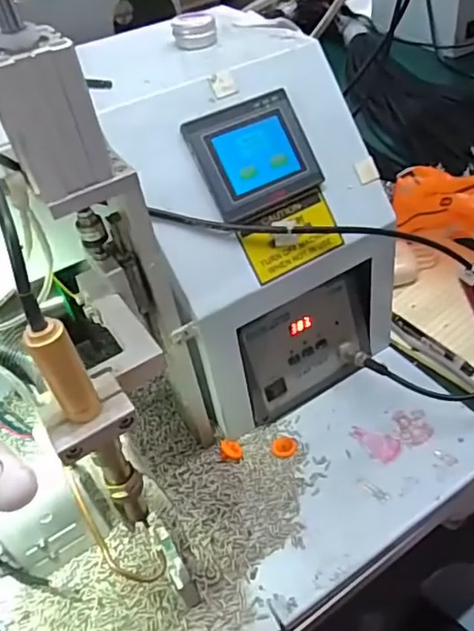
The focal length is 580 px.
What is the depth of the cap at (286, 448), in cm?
49.7
